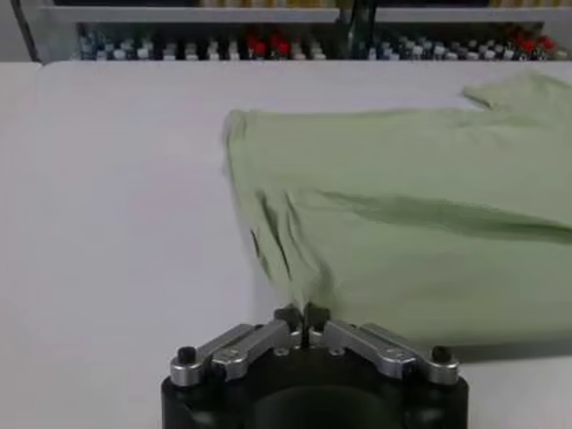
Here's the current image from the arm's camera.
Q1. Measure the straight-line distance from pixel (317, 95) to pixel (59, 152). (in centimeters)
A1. 33 cm

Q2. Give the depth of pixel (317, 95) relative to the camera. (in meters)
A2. 0.53 m

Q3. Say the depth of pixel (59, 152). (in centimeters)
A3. 40 cm

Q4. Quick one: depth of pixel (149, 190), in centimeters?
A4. 36 cm

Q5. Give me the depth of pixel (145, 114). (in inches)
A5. 18 in

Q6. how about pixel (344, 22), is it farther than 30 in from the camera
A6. Yes

